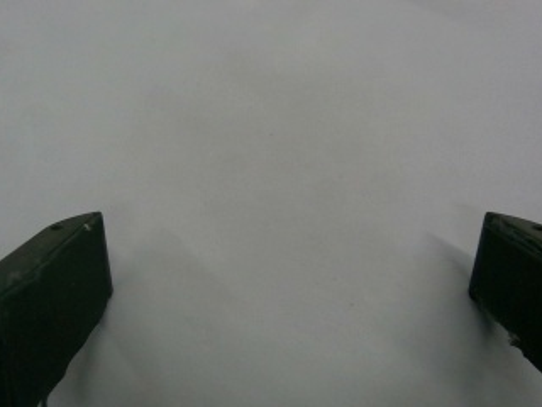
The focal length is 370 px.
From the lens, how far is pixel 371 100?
12.3 cm

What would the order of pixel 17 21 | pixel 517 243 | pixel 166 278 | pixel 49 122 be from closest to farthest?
pixel 517 243
pixel 166 278
pixel 49 122
pixel 17 21

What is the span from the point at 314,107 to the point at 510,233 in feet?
0.224

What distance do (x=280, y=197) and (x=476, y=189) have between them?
0.058 meters

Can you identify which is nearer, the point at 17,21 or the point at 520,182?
the point at 520,182

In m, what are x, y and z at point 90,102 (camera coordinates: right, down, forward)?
(-0.060, -0.034, 0.120)

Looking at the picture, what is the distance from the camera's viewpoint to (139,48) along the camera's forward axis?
0.431ft

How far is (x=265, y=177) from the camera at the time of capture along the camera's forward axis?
10.9cm

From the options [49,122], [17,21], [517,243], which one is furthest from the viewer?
[17,21]

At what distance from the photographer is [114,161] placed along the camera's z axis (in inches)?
4.34

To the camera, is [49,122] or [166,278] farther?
[49,122]

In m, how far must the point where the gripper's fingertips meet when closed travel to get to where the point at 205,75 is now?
0.059

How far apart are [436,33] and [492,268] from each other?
9.8cm

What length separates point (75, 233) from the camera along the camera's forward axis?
0.071 m

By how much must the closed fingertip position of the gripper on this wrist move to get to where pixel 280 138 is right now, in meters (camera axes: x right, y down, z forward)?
(-0.002, -0.027, 0.003)

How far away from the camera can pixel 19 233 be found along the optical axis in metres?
0.099

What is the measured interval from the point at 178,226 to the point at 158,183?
15 mm

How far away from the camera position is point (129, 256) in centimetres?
9.8

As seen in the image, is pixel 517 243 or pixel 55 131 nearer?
pixel 517 243

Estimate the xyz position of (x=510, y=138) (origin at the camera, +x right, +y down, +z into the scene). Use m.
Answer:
(0.075, -0.020, 0.118)

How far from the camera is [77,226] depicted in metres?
0.073

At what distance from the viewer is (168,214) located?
103mm

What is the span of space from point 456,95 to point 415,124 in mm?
20

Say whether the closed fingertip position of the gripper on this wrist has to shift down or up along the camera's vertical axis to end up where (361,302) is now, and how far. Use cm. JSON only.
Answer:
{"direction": "down", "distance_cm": 1.9}

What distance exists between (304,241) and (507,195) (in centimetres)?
6.1

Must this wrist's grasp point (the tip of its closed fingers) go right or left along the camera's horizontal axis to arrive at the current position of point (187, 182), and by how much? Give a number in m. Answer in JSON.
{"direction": "left", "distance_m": 0.029}

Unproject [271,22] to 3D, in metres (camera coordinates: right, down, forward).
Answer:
(0.000, -0.068, 0.139)
